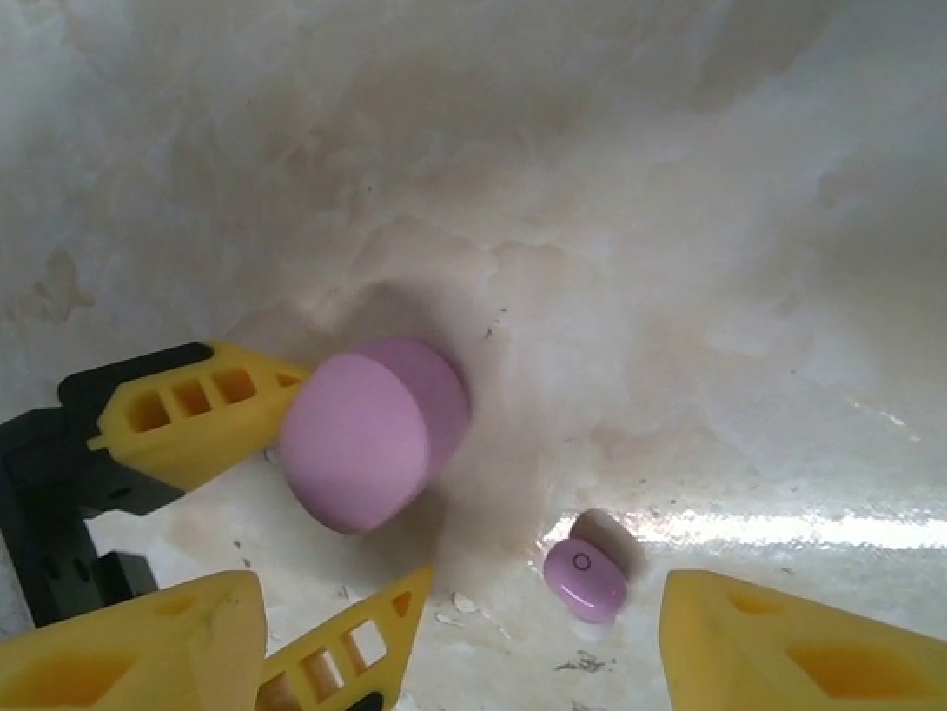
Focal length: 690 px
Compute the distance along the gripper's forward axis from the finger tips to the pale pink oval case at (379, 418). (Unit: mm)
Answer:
Around 75 mm forward.
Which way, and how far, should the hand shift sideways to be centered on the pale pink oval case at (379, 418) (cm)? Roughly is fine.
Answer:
Around 2 cm to the left.
